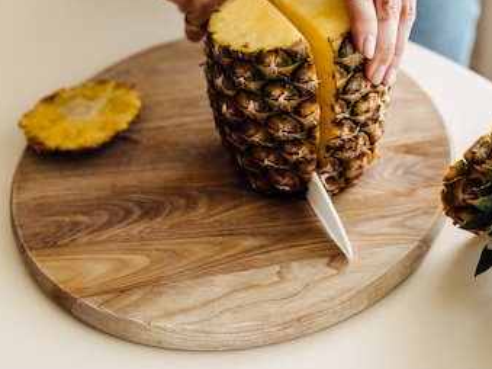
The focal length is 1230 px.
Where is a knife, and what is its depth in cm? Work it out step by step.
Location: (328, 214)
Edges: (311, 176), (350, 259)
Size in the image = sqrt((350 - 311)^2 + (259 - 176)^2) = 92 px
Actual size: about 6.1 cm
Depth = focal length * actual size / size in the image = 1230 * 6.1 / 92 = 81.6 cm
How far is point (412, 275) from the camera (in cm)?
81.3
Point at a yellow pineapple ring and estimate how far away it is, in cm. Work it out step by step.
Location: (82, 116)
Edges: (23, 132), (140, 99)
Size in the image = sqrt((140 - 23)^2 + (132 - 99)^2) = 122 px
Actual size: about 9.0 cm
Depth = focal length * actual size / size in the image = 1230 * 9.0 / 122 = 90.7 cm
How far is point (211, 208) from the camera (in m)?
0.84
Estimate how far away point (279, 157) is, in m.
0.83
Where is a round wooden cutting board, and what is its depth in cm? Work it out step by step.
Location: (215, 228)
Edges: (15, 228), (441, 215)
Size in the image = sqrt((441 - 15)^2 + (228 - 215)^2) = 426 px
Actual size: about 28.5 cm
Depth = focal length * actual size / size in the image = 1230 * 28.5 / 426 = 82.3 cm
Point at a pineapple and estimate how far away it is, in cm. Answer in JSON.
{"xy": [292, 84], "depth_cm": 80.9}
